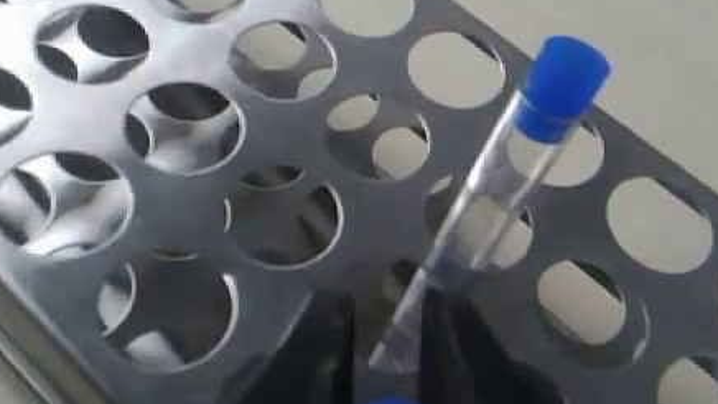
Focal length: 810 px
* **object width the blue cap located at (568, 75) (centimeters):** 1.1
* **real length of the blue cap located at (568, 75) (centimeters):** 1.8
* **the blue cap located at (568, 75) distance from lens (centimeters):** 13.3
